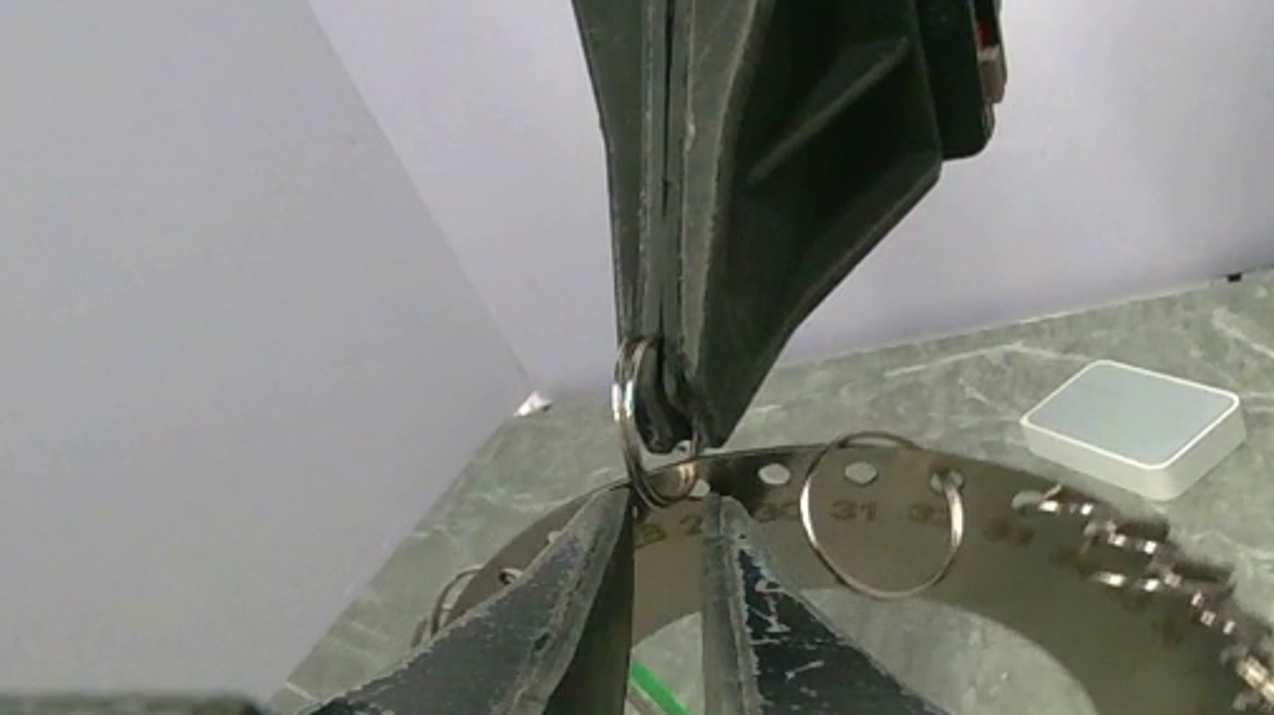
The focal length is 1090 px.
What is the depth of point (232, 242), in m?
0.80
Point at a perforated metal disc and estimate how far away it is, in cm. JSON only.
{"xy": [1058, 610], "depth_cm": 14.2}
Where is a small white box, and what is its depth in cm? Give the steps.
Position in the image: (1136, 426)
Endpoints: (1037, 405), (1227, 456)
Apparent size = √((1227 - 1037)² + (456 - 405)²) = 197 px
Actual size ≈ 10.8 cm
Distance = focal length · actual size / apparent size = 1090 · 10.8 / 197 = 59.8 cm
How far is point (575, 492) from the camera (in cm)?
83.7
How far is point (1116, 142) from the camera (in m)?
0.73
